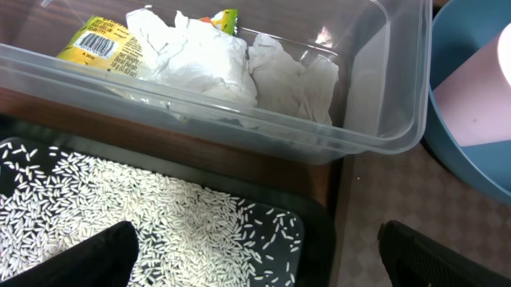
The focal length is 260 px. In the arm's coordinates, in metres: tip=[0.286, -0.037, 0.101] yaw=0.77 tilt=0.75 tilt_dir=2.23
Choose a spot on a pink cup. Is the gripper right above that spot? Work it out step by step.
Pink cup: pixel (473, 94)
Going straight down, the gripper lands at: (240, 227)
Gap right in the image: about 0.154 m
Gap up in the image: about 0.090 m
Image right, in the arm's axes = (cos(yaw), sin(yaw)) = (cos(0.77), sin(0.77)) = (0.718, 0.696)
Image up, in the arm's axes = (-sin(yaw), cos(yaw)) = (-0.696, 0.718)
Move = gap right * image right + gap up * image up = 0.154 * (0.718, 0.696) + 0.090 * (-0.696, 0.718) = (0.048, 0.172) m
New position = tip + move = (0.286, -0.037) + (0.048, 0.172) = (0.334, 0.135) m
Distance to move = sqrt(0.048^2 + 0.172^2) = 0.179 m
Lined up (within 0.02 m)? 0.179 >= 0.02, so no
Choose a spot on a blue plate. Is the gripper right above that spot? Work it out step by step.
Blue plate: pixel (471, 20)
Going straight down, the gripper lands at: (240, 227)
Gap right in the image: about 0.211 m
Gap up in the image: about 0.189 m
Image right, in the arm's axes = (cos(yaw), sin(yaw)) = (cos(0.77), sin(0.77)) = (0.718, 0.696)
Image up, in the arm's axes = (-sin(yaw), cos(yaw)) = (-0.696, 0.718)
Move = gap right * image right + gap up * image up = 0.211 * (0.718, 0.696) + 0.189 * (-0.696, 0.718) = (0.020, 0.283) m
New position = tip + move = (0.286, -0.037) + (0.020, 0.283) = (0.306, 0.246) m
Distance to move = sqrt(0.020^2 + 0.283^2) = 0.284 m
Lined up (within 0.02 m)? 0.284 >= 0.02, so no
